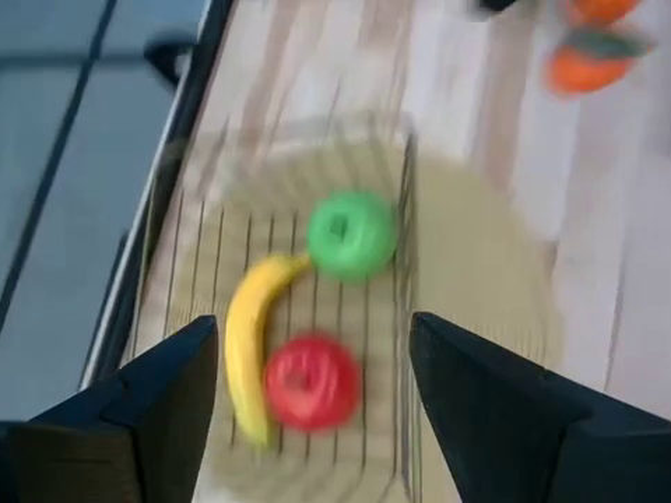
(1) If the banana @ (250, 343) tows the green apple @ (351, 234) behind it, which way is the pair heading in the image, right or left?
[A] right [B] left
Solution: B
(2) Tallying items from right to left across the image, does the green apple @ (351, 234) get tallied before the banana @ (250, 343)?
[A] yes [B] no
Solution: A
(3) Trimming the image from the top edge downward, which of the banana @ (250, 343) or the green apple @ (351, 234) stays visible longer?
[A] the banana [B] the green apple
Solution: A
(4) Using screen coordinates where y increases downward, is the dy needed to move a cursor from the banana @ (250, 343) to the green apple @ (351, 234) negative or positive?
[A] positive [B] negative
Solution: B
